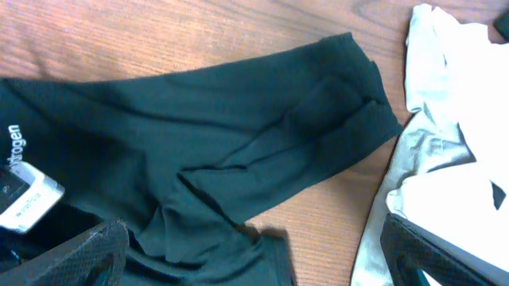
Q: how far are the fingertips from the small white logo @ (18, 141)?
31.9 cm.
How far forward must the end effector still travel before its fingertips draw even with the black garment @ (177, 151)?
20.4 cm.
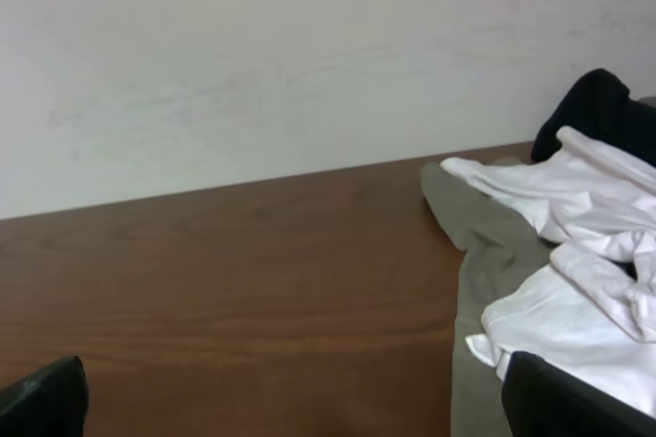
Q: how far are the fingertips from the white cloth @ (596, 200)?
37.0 cm.
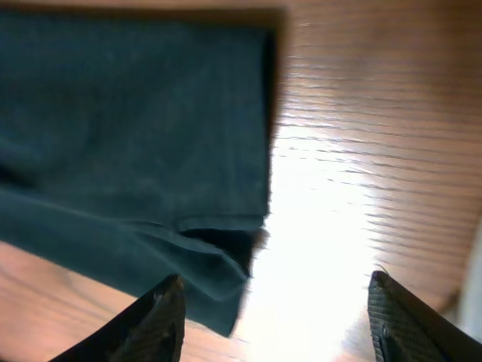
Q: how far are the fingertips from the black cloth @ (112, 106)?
15.0 cm.
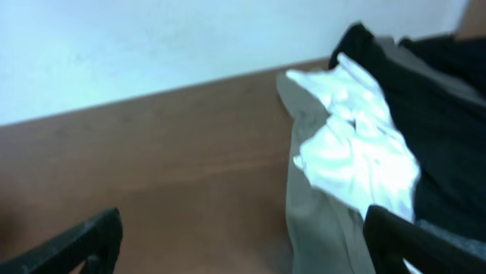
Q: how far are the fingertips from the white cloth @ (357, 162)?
29.8 cm.
